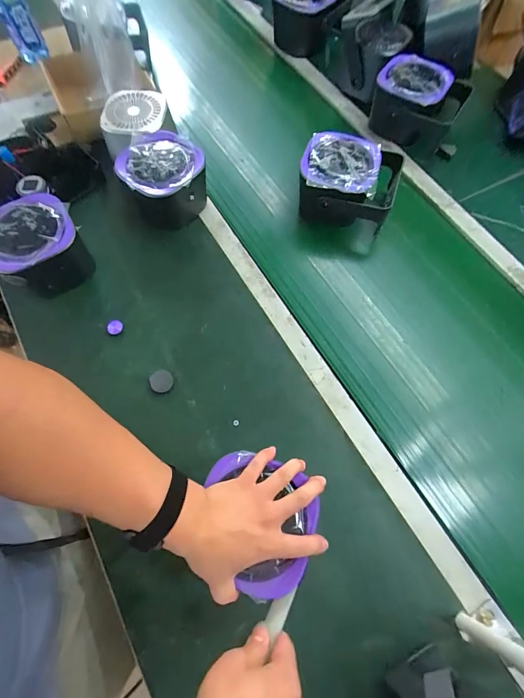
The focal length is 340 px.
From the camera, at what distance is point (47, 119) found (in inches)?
28.91

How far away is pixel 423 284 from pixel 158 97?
2.003ft

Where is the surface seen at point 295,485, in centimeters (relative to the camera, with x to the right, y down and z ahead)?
(4.0, 16.4, 40.5)

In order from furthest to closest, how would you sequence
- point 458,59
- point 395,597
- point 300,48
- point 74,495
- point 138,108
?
point 300,48 > point 458,59 > point 138,108 > point 395,597 > point 74,495

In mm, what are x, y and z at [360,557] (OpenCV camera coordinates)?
(139, 297, 477)

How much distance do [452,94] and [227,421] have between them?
2.731ft

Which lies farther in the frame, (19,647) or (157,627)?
(157,627)

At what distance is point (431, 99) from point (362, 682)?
1015 millimetres

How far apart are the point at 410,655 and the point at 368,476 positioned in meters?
0.215

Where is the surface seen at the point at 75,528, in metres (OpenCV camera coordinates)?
(-0.294, 0.283, 0.530)

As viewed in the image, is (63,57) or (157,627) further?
(63,57)

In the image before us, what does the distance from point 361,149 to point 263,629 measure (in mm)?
741

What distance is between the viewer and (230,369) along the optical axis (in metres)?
0.575

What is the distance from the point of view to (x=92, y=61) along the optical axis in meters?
0.679

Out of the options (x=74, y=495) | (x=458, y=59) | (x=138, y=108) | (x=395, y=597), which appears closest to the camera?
(x=74, y=495)

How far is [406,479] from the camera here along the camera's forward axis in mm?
510

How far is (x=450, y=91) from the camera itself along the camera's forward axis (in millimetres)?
718

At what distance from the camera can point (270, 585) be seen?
1.221 ft

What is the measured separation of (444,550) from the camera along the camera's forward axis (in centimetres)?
47.6

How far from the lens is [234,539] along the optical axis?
33.5 centimetres

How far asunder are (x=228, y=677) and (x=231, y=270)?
0.548 metres

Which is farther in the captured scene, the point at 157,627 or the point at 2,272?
the point at 2,272

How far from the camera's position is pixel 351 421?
1.770 ft
